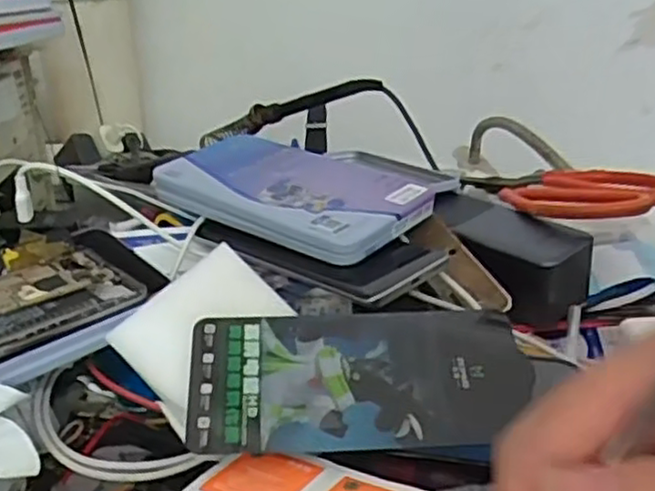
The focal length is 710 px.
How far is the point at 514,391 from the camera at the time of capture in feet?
1.101

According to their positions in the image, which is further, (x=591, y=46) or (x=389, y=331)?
(x=591, y=46)

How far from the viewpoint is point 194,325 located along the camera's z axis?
0.357m

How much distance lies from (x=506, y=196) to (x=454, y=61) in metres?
0.394

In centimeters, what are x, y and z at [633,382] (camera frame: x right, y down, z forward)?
(8.0, 3.6, 19.4)

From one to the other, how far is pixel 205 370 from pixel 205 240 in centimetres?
15.1

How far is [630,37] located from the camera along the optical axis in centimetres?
89.6

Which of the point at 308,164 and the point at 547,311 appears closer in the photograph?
the point at 547,311

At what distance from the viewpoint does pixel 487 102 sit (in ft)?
3.091

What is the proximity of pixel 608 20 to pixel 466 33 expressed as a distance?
17.7cm

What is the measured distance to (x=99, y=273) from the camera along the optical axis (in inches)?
15.58

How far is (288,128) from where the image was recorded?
28.87 inches

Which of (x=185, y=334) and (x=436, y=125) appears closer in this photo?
(x=185, y=334)

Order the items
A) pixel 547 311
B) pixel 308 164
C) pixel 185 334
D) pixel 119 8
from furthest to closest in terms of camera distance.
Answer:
pixel 119 8 → pixel 308 164 → pixel 547 311 → pixel 185 334

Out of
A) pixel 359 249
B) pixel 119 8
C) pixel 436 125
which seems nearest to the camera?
pixel 359 249

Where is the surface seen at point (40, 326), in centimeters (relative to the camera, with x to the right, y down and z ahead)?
(-14.3, 4.1, 34.4)

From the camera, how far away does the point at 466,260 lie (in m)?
0.467

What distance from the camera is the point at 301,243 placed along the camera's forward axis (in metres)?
0.434

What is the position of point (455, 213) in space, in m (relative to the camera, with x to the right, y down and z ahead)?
(0.089, -0.023, 0.507)

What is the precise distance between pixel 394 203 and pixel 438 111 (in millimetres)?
555

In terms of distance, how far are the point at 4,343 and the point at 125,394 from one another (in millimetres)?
66

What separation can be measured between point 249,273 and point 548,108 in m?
0.689

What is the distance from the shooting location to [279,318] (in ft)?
1.186
